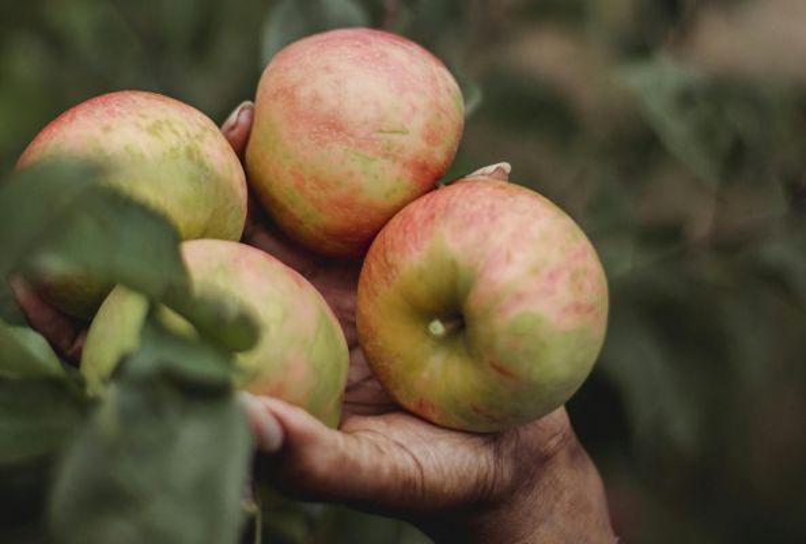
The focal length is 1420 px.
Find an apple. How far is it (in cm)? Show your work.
Location: (277, 316)
Edges: (101, 305), (345, 343)
Size in pixels = sqrt((345 - 101)^2 + (343 - 305)^2) = 247 px
True size ≈ 6.8 cm
Depth = focal length * true size / size in pixels = 1420 * 6.8 / 247 = 39.1 cm
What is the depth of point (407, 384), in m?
0.428
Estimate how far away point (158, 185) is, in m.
0.418
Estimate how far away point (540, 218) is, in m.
0.412
